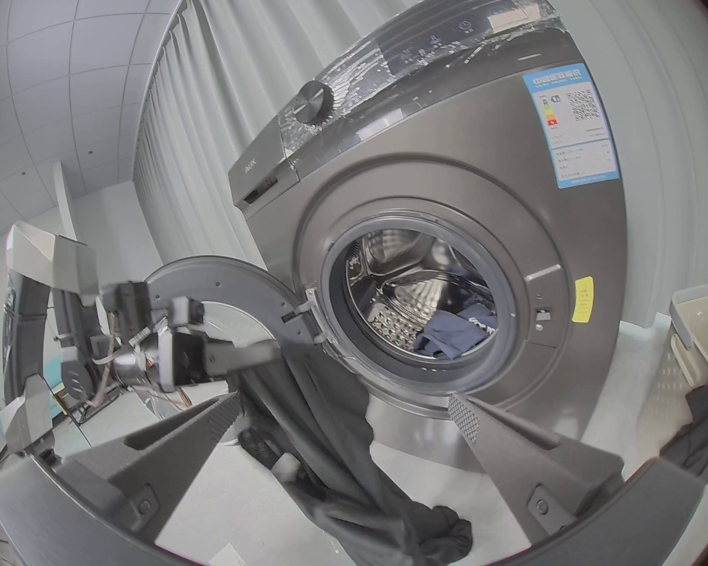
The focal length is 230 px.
- What's the camera's distance to the point at (306, 243) (millimetres)?
= 392
- Looking at this photo, what's the depth of the point at (384, 337) (millimetres)?
= 504
- Depth-wise, how much farther is the point at (149, 185) than the point at (234, 253) (millimetres)?
= 753
- The point at (306, 243) to the point at (235, 366), how far (millimetres)?
= 259
